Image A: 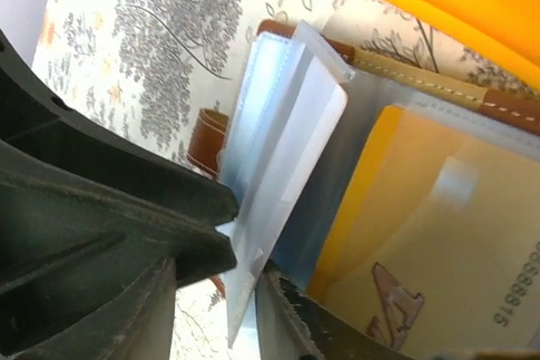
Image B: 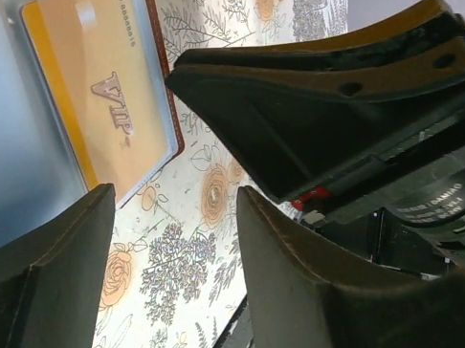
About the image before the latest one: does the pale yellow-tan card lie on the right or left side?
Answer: right
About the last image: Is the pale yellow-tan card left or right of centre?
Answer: left
